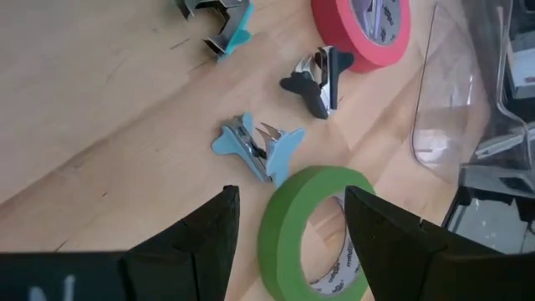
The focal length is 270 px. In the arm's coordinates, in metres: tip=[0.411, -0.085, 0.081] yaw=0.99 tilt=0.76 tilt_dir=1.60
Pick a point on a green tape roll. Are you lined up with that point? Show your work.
Green tape roll: pixel (320, 182)
Spot straight below the gripper: (207, 189)
Gap right in the image: about 0.078 m
Gap up in the image: about 0.002 m
Image right, in the arm's axes = (cos(yaw), sin(yaw)) = (cos(0.99), sin(0.99)) = (0.549, 0.836)
Image up, in the arm's axes = (-sin(yaw), cos(yaw)) = (-0.836, 0.549)
Move = gap right * image right + gap up * image up = 0.078 * (0.549, 0.836) + 0.002 * (-0.836, 0.549) = (0.041, 0.066) m
New position = tip + move = (0.411, -0.085) + (0.041, 0.066) = (0.452, -0.019) m
Length of the move = sqrt(0.041^2 + 0.066^2) = 0.078 m
Lined up (within 0.02 m)? 0.078 >= 0.02, so no
